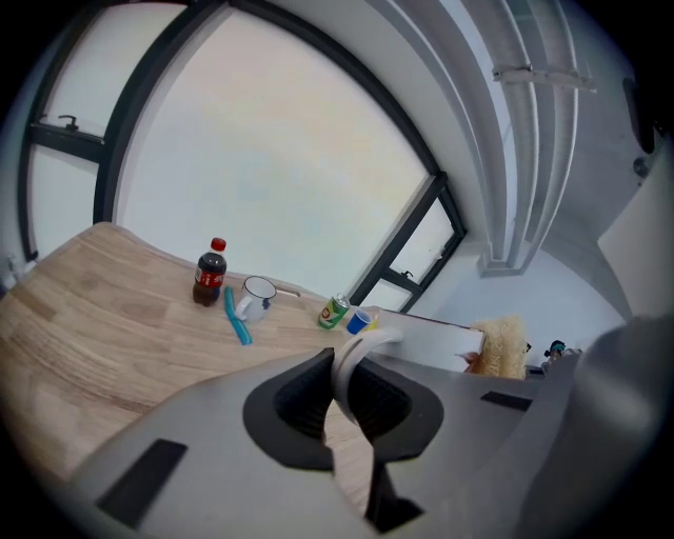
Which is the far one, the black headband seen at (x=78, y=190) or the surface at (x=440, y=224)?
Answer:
I can't find the black headband in this picture.
